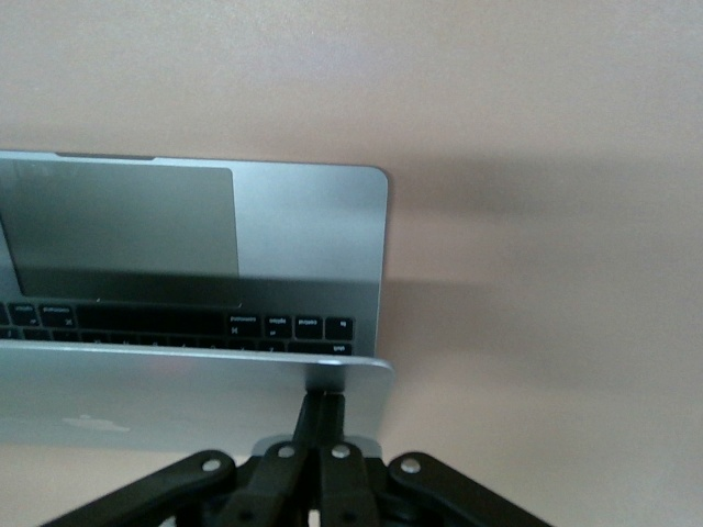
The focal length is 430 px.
the depth at the point at (391, 399)? Report lengths in inches.
Answer: 11.7 inches
Estimate the distance between the camera and the point at (36, 69). Report lengths in inches.
Answer: 8.6 inches
Tell me if the point at (336, 125) is beyond 20 inches from the camera. (Y/N)
Answer: N
Estimate depth: the point at (261, 90). Report lengths in inches.
Answer: 8.7 inches
Is the point at (504, 65) at less than 19 inches from the camera? (Y/N)
Answer: Y
